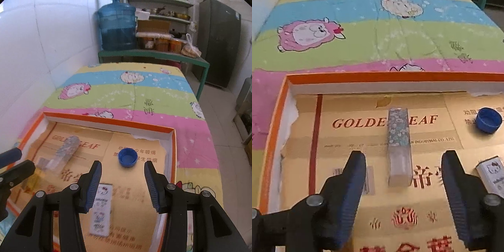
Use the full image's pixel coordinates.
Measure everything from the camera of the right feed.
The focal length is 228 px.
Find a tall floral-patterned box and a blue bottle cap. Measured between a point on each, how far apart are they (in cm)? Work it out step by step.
Tall floral-patterned box: pixel (399, 145), depth ≈ 19.6 cm
Blue bottle cap: pixel (488, 120), depth ≈ 24.8 cm
Offset across the image ≈ 10.1 cm
Depth offset = 24.8 - 19.6 = 5.2 cm
Total distance = √(offset across the image² + depth offset²) = √(10.1² + 5.2²) = 11.4 cm
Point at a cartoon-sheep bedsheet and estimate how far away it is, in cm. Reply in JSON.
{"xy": [370, 32], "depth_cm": 37.1}
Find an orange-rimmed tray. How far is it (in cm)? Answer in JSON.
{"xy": [280, 120], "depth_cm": 20.1}
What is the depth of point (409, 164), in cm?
18.4
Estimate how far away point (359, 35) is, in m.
0.359
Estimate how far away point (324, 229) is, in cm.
6.6
